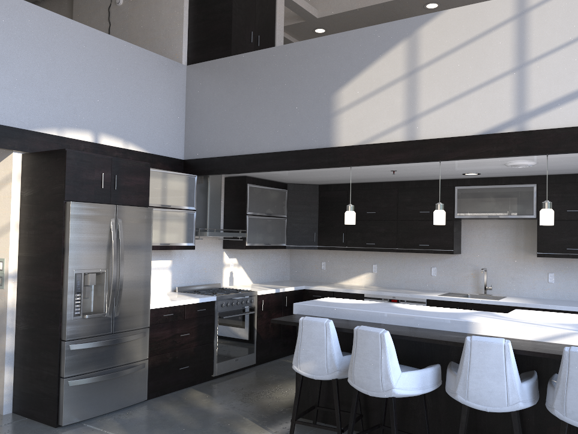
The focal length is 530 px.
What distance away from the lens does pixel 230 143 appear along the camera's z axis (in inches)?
228

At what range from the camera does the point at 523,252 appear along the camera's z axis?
6.29 m

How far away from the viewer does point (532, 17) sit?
4.18m

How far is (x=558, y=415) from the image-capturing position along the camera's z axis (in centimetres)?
300

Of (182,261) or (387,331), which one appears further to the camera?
(182,261)

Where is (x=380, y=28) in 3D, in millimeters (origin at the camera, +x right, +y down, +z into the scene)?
(836, -1724, 4892)

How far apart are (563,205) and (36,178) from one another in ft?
17.3

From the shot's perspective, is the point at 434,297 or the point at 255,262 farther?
the point at 255,262

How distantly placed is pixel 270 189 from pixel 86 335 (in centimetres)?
334

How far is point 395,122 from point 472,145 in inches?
28.9

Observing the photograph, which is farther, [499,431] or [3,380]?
[3,380]

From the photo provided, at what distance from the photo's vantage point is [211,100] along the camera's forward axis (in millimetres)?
5979

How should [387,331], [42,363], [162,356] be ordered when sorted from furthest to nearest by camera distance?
[162,356] > [42,363] > [387,331]

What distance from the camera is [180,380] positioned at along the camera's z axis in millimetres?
5197

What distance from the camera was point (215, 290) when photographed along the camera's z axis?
6.16 metres

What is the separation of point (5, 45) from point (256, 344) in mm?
3965

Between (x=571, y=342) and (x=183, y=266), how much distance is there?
13.5ft

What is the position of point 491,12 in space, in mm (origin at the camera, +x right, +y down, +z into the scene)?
(1656, -1668, 4355)

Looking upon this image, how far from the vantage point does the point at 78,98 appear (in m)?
5.01

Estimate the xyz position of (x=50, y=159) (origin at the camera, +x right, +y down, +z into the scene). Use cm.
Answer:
(-193, -46, 433)

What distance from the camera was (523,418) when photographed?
355cm

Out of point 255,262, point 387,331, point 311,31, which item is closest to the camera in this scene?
point 387,331

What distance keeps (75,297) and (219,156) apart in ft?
7.56
